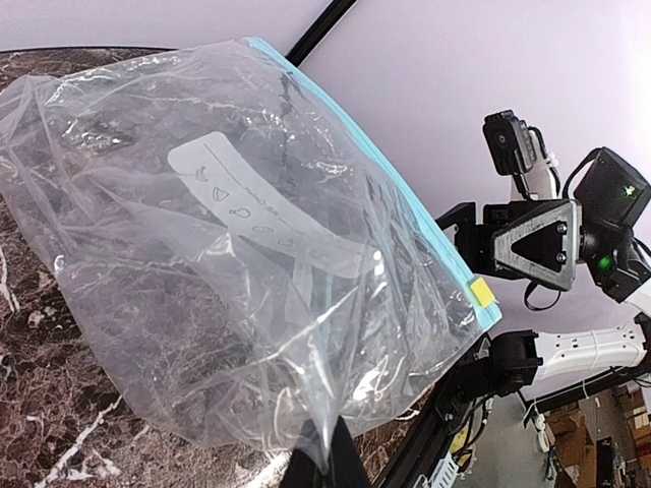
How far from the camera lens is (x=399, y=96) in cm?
67.5

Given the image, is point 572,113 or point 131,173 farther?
point 572,113

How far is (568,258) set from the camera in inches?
8.02

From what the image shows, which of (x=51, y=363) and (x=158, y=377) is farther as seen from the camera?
(x=51, y=363)

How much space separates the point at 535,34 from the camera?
477 millimetres

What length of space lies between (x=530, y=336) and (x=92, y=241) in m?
0.546

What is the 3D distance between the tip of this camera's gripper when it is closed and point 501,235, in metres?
0.172

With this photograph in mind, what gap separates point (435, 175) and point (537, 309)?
0.358 m

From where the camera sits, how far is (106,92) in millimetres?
220

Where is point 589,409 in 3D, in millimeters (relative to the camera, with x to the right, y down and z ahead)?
(2718, 1632, 2467)

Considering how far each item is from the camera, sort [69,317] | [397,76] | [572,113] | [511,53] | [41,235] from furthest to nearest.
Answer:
[397,76] > [511,53] > [572,113] > [69,317] > [41,235]

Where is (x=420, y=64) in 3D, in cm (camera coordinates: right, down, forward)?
(21.2, -37.1, 62.8)

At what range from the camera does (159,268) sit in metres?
0.183

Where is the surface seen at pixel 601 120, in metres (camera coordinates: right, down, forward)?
(0.513, -0.225, 0.454)

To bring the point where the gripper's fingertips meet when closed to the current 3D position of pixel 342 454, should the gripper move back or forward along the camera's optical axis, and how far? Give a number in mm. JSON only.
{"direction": "back", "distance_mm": 23}

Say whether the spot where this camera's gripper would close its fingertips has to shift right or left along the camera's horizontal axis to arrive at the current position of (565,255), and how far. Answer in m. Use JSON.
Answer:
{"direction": "right", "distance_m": 0.174}

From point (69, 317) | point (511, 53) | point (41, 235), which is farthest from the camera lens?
point (511, 53)

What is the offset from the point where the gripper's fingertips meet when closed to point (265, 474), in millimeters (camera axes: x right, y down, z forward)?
(-50, 161, 185)

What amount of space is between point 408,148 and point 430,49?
219 millimetres

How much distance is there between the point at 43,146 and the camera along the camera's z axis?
0.611 ft

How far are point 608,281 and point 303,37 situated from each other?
77.8 centimetres

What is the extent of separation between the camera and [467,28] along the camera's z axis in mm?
550

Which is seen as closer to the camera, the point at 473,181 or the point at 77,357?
the point at 77,357

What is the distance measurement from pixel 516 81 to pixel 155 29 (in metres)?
0.651

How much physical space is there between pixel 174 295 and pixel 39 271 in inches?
6.74

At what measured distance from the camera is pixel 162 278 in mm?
183

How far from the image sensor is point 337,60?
0.731 meters
